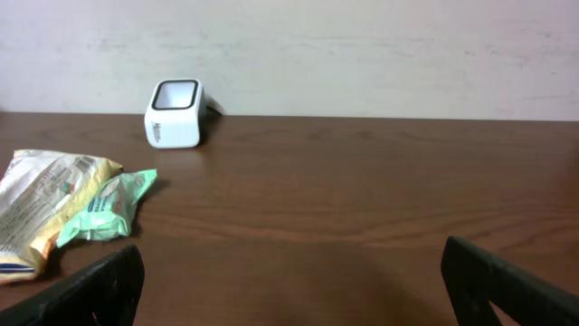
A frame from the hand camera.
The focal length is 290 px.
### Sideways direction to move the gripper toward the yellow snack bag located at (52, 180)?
Left.

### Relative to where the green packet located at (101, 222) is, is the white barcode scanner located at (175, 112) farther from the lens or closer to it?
Farther.

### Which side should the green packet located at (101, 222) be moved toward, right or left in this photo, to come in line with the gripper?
Right.

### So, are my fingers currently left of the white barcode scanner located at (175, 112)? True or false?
False.

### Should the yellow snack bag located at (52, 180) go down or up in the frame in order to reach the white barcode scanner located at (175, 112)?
Up.

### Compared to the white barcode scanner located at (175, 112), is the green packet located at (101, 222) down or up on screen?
Down.

